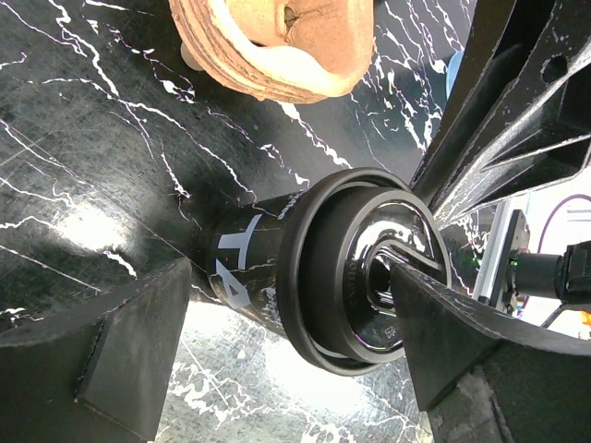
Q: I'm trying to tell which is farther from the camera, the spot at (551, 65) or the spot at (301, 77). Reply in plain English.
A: Comparing the spot at (301, 77) and the spot at (551, 65), the more distant object is the spot at (301, 77).
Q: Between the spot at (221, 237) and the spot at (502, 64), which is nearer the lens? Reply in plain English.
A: Of the two, the spot at (502, 64) and the spot at (221, 237), the one nearest the camera is the spot at (502, 64).
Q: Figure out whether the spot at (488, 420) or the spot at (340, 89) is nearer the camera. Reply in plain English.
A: Comparing how far the spot at (340, 89) and the spot at (488, 420) are from the camera, the nearer is the spot at (488, 420).
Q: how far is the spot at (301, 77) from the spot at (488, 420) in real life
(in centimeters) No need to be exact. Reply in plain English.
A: The Euclidean distance from the spot at (488, 420) to the spot at (301, 77) measures 15 cm.
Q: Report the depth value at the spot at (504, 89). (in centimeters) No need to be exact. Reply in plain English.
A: The range from the camera to the spot at (504, 89) is 16 cm.
